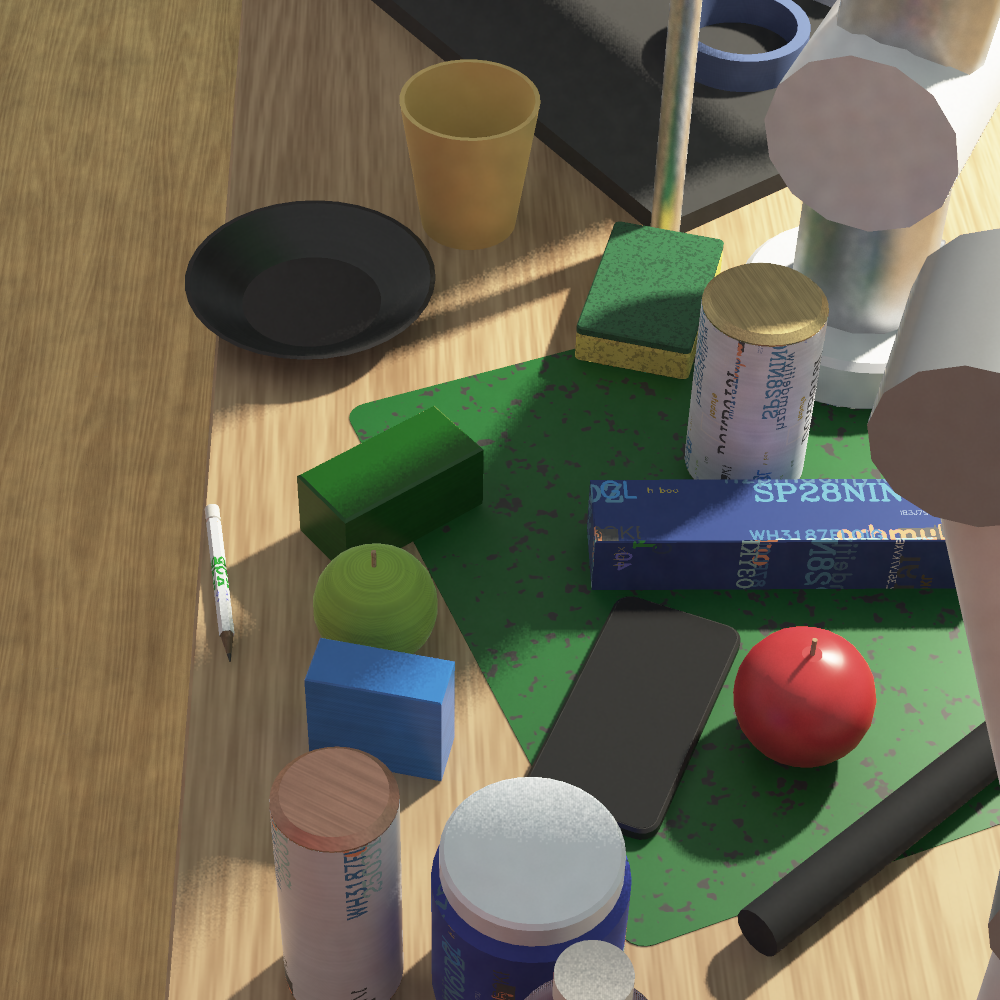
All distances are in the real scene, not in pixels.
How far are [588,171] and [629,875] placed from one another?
1.975 ft

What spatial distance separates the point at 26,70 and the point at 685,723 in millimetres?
1956

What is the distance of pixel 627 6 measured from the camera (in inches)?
59.52

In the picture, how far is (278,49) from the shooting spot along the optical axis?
4.892 feet

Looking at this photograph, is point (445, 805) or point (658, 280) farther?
point (658, 280)

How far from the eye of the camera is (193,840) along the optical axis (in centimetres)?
102.1

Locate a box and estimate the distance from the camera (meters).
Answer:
(382,705), 1.016 meters

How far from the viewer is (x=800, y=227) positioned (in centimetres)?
122.8

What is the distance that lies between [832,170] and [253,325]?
0.356 metres

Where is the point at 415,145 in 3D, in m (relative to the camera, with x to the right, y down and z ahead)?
(-0.051, -0.212, 1.291)

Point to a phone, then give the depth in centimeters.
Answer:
(639, 710), 107.1 centimeters

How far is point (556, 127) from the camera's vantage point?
1.408m

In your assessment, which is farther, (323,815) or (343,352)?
(343,352)

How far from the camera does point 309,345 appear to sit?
1.267 metres

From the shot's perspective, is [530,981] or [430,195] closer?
[530,981]

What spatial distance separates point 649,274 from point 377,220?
173 millimetres

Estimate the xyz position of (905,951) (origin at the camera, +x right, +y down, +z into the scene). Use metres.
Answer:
(0.185, 0.206, 0.985)

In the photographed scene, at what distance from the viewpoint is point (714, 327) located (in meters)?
1.111

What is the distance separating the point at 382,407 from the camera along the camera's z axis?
1.235 meters
